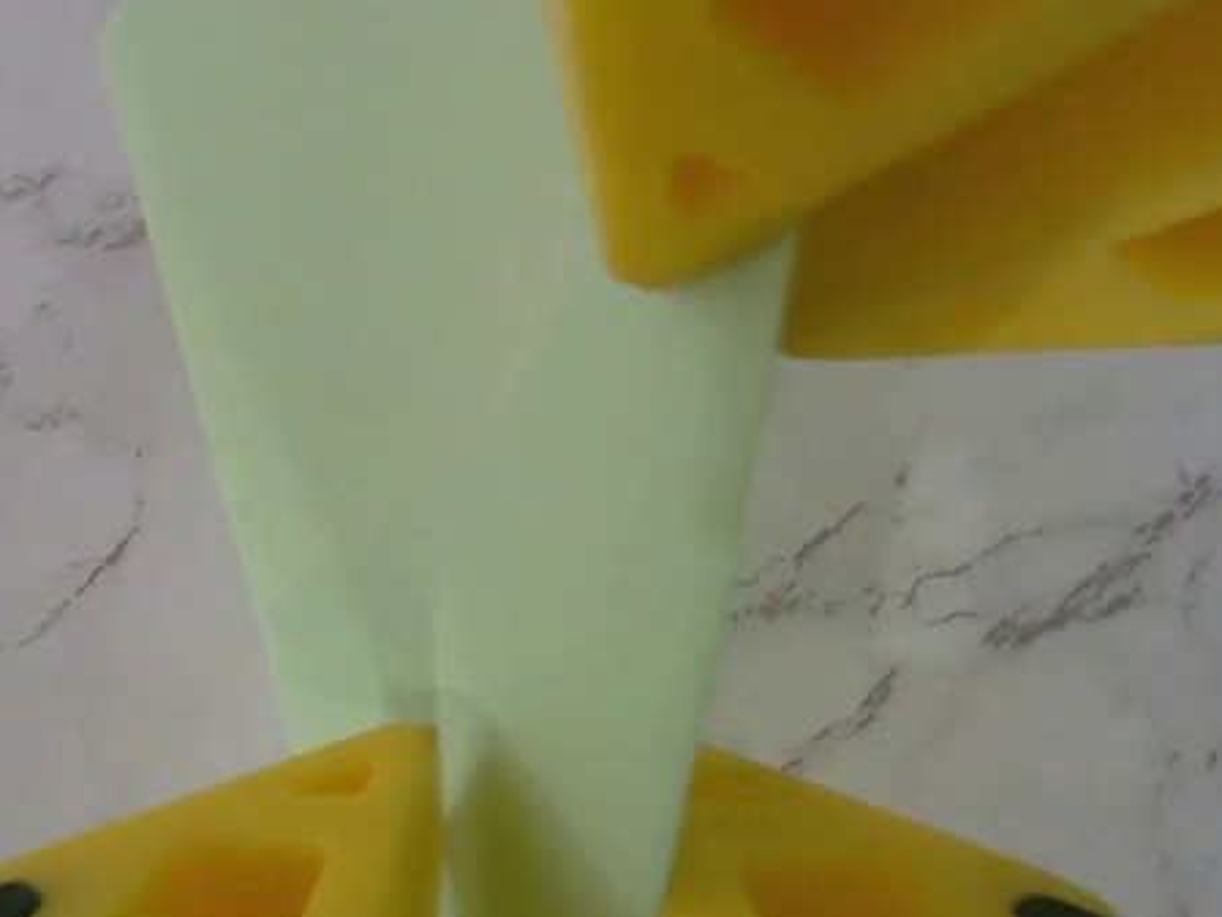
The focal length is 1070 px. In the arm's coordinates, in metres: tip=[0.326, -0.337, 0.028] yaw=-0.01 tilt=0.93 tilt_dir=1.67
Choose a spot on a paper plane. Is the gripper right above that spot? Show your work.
Paper plane: at (439, 349)
Spot straight below the gripper: (527, 784)
Error right in the picture ≈ -0.007 m
Error up in the picture ≈ 0.041 m
Picture right, in the arm's axes = (cos(yaw), sin(yaw)) = (cos(-0.01), sin(-0.01)) = (1.000, -0.010)
Picture up, in the arm's axes = (-sin(yaw), cos(yaw)) = (0.010, 1.000)
Move = error right × picture right + error up × picture up = -0.007 × (1.000, -0.010) + 0.041 × (0.010, 1.000) = (-0.007, 0.041) m
New position = tip + move = (0.326, -0.337) + (-0.007, 0.041) = (0.319, -0.296) m
Distance to move = √((-0.007)² + 0.041²) = 0.042 m
Lined up (within 0.02 m)? 0.042 ≥ 0.02, so no
